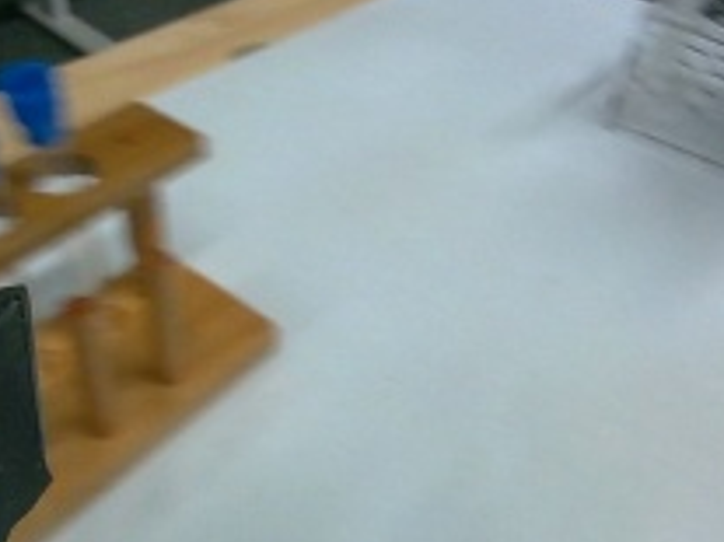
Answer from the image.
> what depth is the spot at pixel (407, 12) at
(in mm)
543
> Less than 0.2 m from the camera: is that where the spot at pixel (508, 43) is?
No
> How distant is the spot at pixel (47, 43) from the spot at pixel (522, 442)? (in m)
1.713
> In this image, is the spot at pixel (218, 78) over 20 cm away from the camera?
Yes
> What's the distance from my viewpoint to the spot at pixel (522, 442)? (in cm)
27.7
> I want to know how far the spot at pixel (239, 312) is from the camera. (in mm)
292
